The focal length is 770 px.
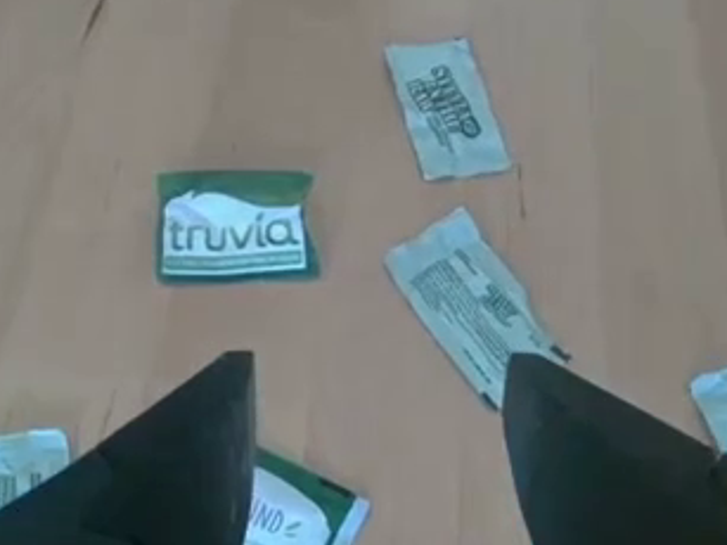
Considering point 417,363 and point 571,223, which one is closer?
point 417,363

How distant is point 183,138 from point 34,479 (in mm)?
124

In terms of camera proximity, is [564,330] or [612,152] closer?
[564,330]

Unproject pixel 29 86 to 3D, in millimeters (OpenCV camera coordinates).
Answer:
(-120, -67, 267)

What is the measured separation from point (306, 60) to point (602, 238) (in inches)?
4.93

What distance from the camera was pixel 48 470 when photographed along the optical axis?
20.8 centimetres

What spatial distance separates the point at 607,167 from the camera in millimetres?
288

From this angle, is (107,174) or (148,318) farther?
(107,174)

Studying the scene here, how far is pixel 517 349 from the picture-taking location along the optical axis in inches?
9.77

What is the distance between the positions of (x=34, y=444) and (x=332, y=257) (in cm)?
10.8

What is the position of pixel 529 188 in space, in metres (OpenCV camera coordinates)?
(0.058, -0.030, 0.279)

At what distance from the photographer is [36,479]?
207mm

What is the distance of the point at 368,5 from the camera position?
1.009 ft

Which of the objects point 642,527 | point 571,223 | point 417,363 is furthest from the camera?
point 571,223

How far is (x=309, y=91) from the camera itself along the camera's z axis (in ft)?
0.932

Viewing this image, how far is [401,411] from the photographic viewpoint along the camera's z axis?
235 millimetres

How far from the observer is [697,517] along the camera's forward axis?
0.065 meters

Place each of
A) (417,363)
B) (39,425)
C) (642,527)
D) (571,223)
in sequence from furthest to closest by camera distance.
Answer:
(571,223) > (417,363) > (39,425) > (642,527)

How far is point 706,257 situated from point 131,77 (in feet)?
0.701

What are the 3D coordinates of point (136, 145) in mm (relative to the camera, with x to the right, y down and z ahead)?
(-79, -44, 262)

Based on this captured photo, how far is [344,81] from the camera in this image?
28.8 cm

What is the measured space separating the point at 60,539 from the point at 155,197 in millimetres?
210

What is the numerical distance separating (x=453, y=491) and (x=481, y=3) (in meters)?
0.196
